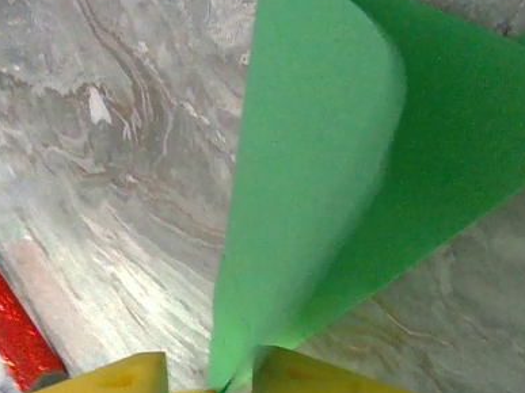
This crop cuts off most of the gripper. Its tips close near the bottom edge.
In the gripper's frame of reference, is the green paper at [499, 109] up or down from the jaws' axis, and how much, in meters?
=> Move 0.04 m up.
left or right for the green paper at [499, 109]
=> Right, that's it.
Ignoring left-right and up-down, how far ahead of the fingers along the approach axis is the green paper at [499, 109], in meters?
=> 0.02 m along the approach axis.
